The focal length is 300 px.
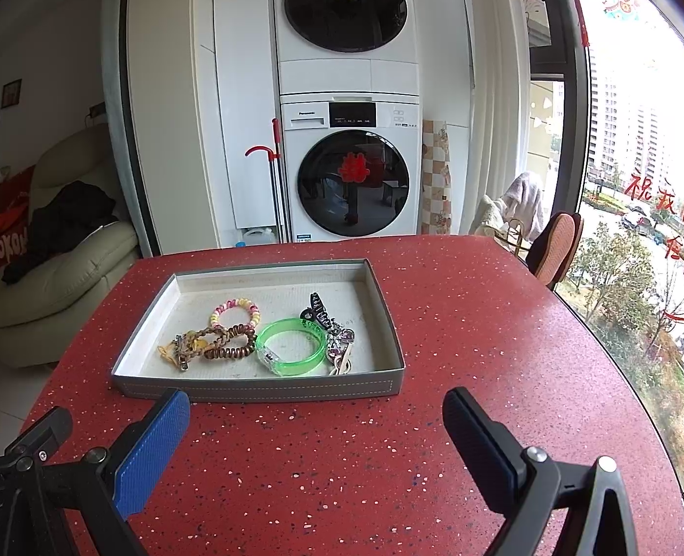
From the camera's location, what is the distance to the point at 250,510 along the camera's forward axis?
16.3cm

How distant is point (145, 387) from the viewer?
0.23m

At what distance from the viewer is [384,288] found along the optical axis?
1.390 feet

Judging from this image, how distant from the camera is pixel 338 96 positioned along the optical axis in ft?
3.55

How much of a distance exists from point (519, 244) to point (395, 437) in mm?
878

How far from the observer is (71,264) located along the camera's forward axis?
0.69 metres

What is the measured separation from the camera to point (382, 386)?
9.99 inches

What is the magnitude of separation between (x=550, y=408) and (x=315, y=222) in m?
1.24

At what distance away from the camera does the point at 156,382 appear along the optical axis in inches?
8.99

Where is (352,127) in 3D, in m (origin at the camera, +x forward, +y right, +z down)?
(1.155, 0.056, -0.635)

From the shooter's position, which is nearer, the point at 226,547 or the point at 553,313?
the point at 226,547

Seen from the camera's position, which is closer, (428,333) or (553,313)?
(428,333)

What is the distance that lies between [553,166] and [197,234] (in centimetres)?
176.9

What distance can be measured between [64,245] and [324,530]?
4.234 ft

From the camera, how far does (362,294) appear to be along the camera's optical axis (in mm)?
404

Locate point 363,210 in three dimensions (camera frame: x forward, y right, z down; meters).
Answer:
(1.352, 0.098, -0.311)

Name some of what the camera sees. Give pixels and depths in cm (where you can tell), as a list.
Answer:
- chair (558, 248): 70.9 cm
- green bangle (290, 346)
- red speckled table (347, 485): 18.7 cm
- grey tray (255, 389): 24.0 cm
- brown coil hair tie (228, 343)
- small metal trinket (340, 344): 31.3 cm

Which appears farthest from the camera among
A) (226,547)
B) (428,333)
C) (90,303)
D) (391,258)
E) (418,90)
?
(418,90)
